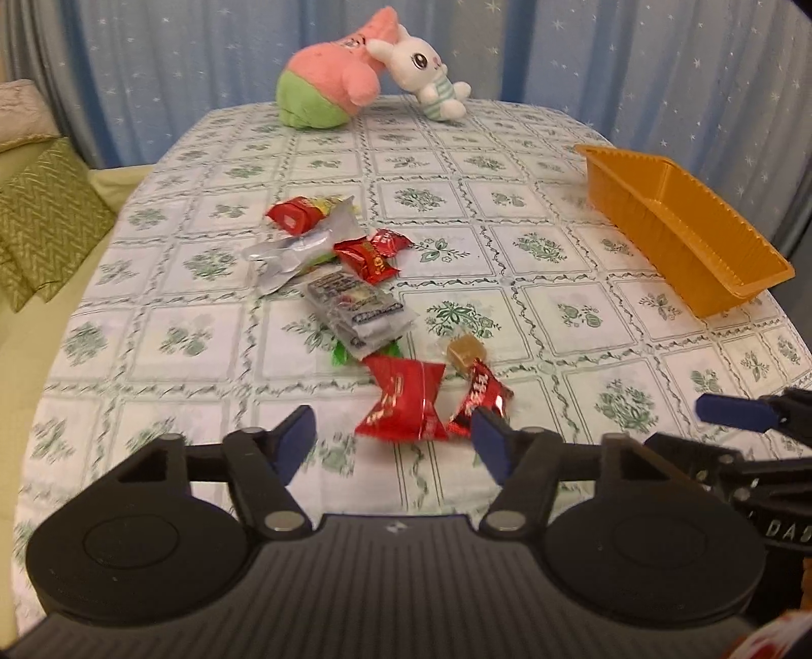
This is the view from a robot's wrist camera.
Not the length, the width: how wide is the caramel candy? [millimeters] Digits only. 24
How far is the white rabbit plush near column 427, row 66 to the caramel candy near column 465, row 351? [millimeters] Digits only. 473
What distance separates the pink-and-green plush near column 330, row 86 from the grey packet near column 361, row 307? [millimeters] Digits only. 381
How far should the jaws open to grab the grey packet near column 361, row 307? [millimeters] Digits only. 41
The white rabbit plush near column 427, row 66 or the red packet near column 404, row 403: which one is farther away from the camera? white rabbit plush
